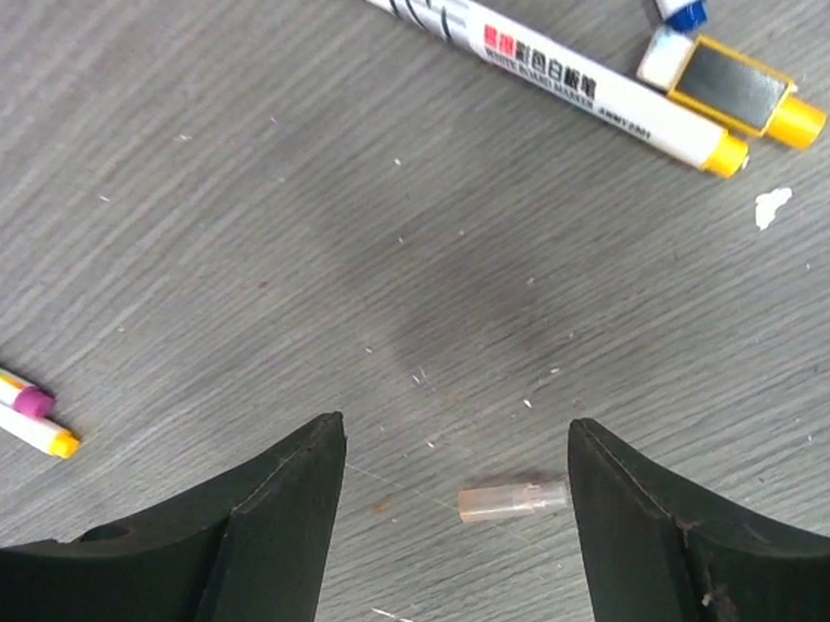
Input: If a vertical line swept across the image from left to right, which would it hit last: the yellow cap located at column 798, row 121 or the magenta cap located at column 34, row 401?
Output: The yellow cap.
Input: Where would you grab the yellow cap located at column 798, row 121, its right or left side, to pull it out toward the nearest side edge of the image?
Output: Right.
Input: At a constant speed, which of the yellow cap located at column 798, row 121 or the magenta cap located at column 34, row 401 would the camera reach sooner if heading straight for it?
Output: The yellow cap.
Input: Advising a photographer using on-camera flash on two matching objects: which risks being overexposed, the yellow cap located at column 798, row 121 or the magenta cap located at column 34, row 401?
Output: The yellow cap.
